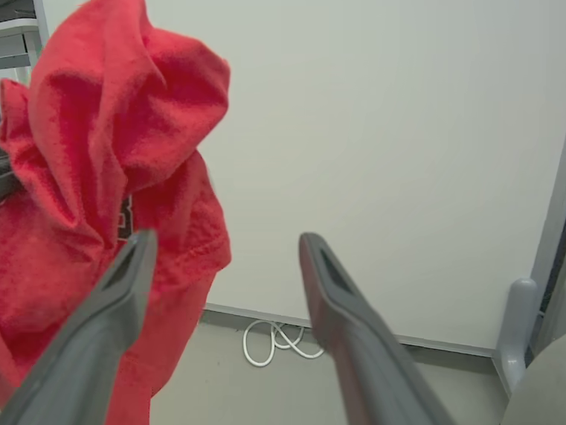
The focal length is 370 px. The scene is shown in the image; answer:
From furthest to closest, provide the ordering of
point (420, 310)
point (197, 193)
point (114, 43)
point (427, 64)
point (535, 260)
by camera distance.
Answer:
point (420, 310)
point (535, 260)
point (427, 64)
point (197, 193)
point (114, 43)

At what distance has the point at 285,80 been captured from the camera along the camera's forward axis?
2.192 feet

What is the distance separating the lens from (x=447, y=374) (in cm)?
80.2

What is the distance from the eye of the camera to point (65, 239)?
0.423ft

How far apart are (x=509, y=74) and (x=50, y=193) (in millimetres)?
665

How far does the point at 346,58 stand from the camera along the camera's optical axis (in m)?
0.634

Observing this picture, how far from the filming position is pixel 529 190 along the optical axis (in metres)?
0.648

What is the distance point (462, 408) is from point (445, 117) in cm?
53.8

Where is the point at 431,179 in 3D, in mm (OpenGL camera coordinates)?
(253, 57, -674)

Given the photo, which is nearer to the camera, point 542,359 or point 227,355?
point 542,359

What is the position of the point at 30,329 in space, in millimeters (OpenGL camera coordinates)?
(-101, -47, -131)

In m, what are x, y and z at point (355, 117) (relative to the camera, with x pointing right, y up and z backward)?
(0.123, 0.165, -0.665)

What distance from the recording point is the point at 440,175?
0.668 m

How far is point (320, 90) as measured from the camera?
66.2 centimetres

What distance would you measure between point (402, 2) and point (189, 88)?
1.878 ft

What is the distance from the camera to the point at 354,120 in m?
0.667

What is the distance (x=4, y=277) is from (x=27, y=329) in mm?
23

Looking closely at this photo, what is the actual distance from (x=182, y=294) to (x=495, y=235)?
2.158ft

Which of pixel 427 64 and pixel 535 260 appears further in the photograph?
pixel 535 260

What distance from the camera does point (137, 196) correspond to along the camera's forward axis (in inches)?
5.93

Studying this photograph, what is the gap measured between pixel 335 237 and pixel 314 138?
20.1 centimetres

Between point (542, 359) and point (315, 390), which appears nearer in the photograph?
point (542, 359)

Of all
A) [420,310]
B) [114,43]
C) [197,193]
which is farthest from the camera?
[420,310]
